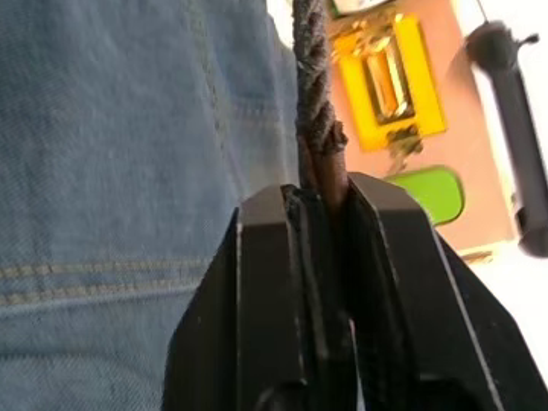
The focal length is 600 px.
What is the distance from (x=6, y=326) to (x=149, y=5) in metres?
0.150

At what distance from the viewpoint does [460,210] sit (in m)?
0.473

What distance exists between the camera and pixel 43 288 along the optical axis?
0.137m

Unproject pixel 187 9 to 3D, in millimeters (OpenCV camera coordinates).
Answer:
(-39, -90, 268)

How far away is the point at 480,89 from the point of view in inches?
18.82

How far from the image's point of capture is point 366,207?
79 millimetres

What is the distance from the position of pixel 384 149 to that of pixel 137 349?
364mm

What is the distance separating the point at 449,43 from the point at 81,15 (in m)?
0.379

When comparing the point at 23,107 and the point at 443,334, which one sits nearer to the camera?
the point at 443,334

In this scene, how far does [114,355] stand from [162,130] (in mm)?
88

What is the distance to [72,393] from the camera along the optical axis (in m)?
0.138

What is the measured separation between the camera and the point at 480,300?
0.067 m

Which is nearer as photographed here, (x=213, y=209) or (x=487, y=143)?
(x=213, y=209)

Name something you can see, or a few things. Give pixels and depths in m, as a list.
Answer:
- braided belt (309, 0): 0.087 m

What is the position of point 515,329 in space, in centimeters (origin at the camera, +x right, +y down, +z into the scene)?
(2.6, 1.3, 6.5)

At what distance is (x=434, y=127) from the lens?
19.09 inches

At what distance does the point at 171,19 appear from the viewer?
24.8 centimetres

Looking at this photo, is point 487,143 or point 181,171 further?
point 487,143
